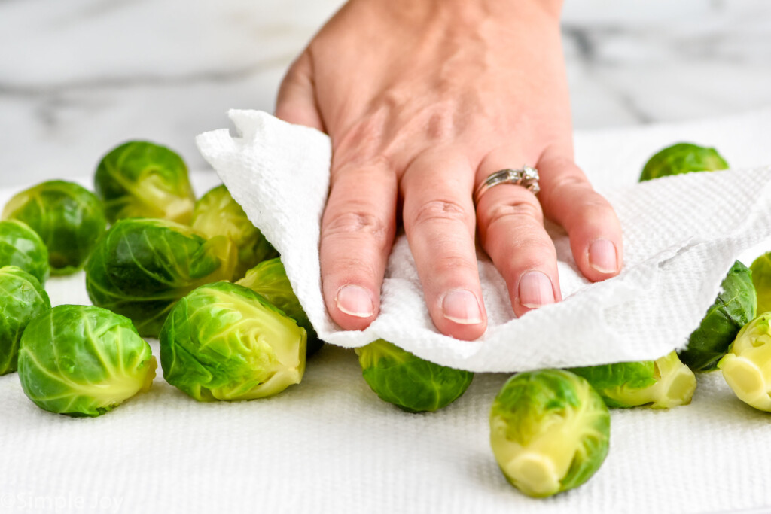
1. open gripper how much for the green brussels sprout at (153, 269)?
~3.1 cm.
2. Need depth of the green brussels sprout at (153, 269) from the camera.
~34.3 cm.
